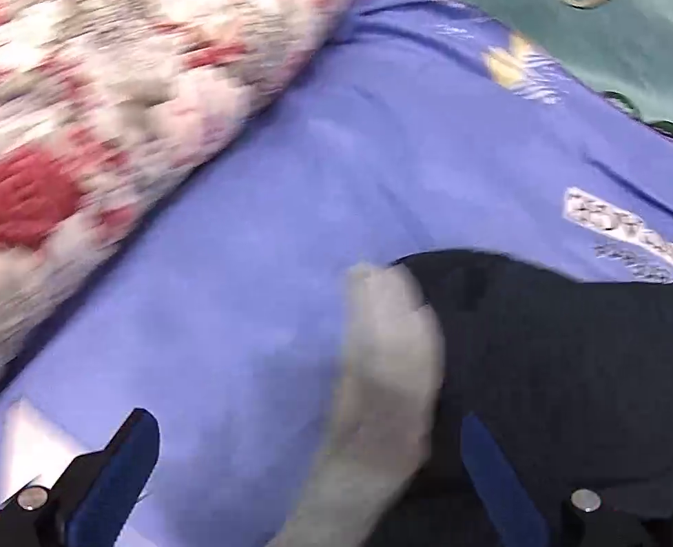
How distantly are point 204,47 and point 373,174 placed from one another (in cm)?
15.9

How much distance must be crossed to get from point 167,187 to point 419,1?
361mm

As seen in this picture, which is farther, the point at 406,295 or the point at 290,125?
the point at 290,125

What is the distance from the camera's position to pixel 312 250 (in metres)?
0.286

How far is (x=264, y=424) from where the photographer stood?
215 mm

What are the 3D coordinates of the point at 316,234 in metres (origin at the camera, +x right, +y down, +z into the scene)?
(-0.014, -0.027, 0.293)

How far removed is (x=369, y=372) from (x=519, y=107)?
324 mm

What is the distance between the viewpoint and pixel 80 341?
21.6 centimetres

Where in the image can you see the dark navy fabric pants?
[617,356]

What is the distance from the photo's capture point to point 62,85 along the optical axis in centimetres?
19.8

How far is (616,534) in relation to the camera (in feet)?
0.179

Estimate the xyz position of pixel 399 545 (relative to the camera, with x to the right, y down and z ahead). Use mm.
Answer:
(32, 127, 168)

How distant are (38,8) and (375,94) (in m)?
0.312

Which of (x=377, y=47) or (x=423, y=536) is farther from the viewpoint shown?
(x=377, y=47)

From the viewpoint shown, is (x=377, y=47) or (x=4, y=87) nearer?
(x=4, y=87)

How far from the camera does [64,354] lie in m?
0.209

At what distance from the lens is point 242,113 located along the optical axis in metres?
0.309

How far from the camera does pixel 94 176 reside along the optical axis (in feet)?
0.678
